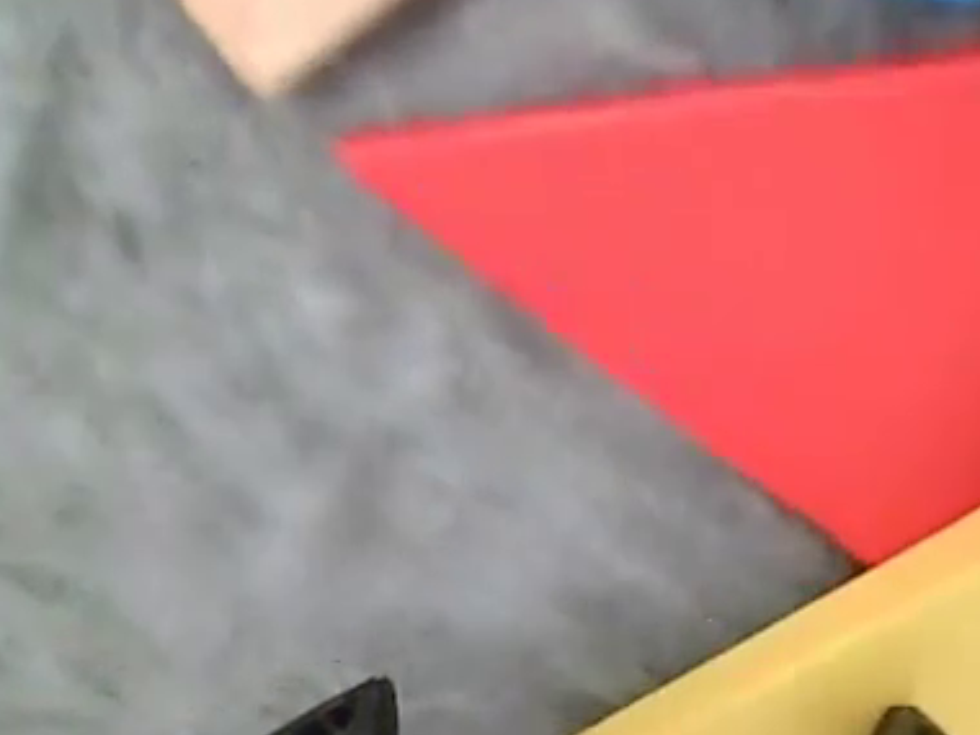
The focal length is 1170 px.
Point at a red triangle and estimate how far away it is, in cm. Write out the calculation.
Position in the image: (852, 269)
Endpoints: (741, 82), (794, 507)
Size in pixels = √((794 - 741)² + (507 - 82)²) = 428 px
Actual size ≈ 4.4 cm
Depth = focal length × actual size / size in pixels = 1170 × 4.4 / 428 = 12.0 cm
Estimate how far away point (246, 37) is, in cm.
9.9
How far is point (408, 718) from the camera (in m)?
0.140
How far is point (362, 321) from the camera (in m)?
0.120
